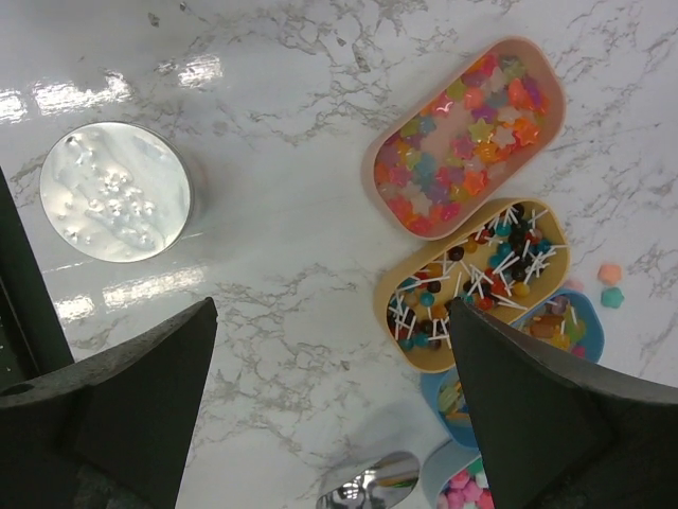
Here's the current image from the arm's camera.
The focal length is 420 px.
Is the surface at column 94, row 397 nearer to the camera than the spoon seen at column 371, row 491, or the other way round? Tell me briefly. the surface at column 94, row 397
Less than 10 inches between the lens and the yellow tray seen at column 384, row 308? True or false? false
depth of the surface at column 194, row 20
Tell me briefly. Roughly 12.8 inches from the viewpoint.
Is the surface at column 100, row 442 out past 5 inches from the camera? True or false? false
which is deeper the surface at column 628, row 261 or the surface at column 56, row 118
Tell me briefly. The surface at column 628, row 261, I'd say.
